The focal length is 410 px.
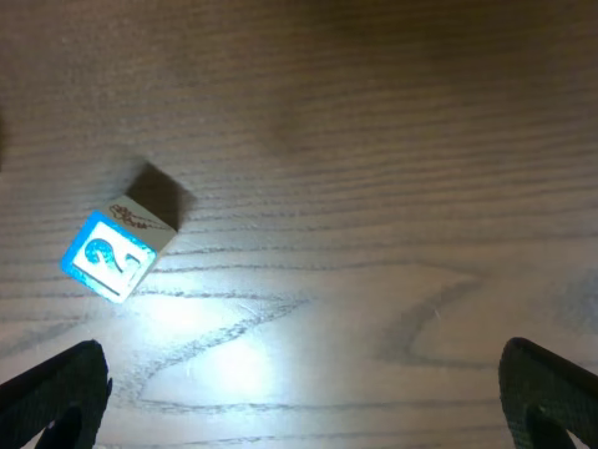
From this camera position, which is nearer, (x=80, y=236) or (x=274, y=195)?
(x=80, y=236)

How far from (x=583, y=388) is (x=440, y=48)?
143 mm

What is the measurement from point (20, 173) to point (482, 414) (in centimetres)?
25.7

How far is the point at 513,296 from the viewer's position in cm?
19.9

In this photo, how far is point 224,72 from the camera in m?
0.168

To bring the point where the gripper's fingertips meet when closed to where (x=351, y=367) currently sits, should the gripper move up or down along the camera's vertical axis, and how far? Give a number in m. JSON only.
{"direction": "down", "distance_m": 0.038}

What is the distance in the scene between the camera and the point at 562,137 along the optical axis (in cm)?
17.9

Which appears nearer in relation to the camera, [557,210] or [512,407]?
[512,407]

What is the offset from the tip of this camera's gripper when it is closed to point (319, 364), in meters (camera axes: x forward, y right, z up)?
(0.110, 0.011, -0.037)

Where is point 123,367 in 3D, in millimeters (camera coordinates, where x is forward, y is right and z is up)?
(202, -88, -72)

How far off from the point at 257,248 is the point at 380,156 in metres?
0.070

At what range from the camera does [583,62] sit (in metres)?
0.171

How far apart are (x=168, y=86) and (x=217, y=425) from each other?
0.559ft

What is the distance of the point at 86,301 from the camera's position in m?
0.193

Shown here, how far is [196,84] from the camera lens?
16.9 cm

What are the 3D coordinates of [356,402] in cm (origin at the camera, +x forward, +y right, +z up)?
(21.1, 3.0, -9.3)

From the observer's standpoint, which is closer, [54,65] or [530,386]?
[530,386]

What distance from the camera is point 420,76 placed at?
171 millimetres

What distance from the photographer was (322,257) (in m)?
0.190

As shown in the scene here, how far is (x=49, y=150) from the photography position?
0.174 m

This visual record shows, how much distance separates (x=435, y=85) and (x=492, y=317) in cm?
11.6

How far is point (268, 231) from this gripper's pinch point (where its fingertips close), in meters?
0.097

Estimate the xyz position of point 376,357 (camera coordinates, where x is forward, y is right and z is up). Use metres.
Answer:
(0.205, 0.040, -0.067)

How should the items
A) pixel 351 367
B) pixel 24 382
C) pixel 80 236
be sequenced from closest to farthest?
pixel 24 382 < pixel 80 236 < pixel 351 367

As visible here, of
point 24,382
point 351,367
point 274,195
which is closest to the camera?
point 24,382

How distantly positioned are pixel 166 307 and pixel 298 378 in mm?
75

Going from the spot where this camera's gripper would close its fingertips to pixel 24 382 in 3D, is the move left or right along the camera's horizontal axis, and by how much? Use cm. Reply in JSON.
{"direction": "left", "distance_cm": 5.0}
